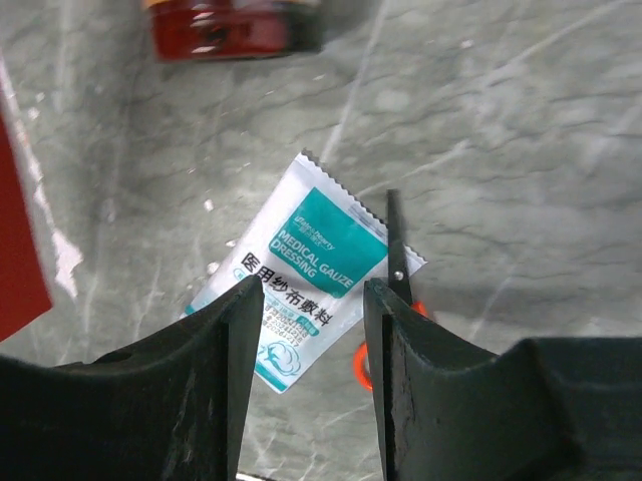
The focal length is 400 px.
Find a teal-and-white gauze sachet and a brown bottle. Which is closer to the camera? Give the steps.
Teal-and-white gauze sachet: pixel (306, 269), depth ≈ 15.5 cm
Brown bottle: pixel (236, 25), depth ≈ 8.6 cm
Depths: 8.6 < 15.5
Closer to the camera: brown bottle
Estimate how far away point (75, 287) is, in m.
0.195
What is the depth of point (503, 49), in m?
0.110
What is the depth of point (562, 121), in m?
0.113
